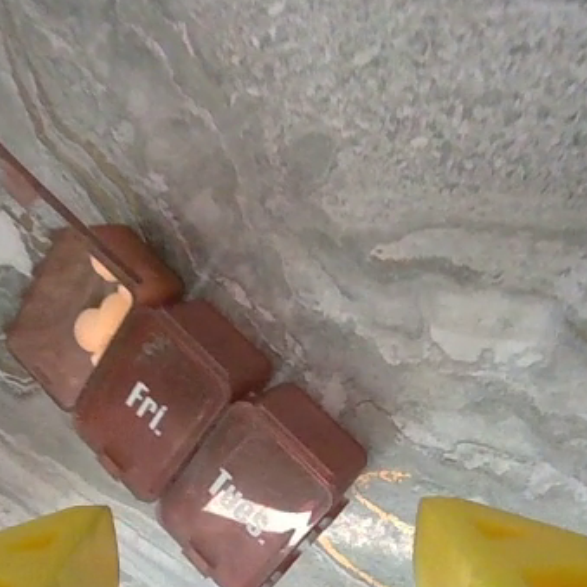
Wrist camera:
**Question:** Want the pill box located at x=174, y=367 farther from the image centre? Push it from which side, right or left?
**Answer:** right

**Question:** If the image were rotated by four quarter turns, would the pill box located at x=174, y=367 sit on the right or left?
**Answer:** left

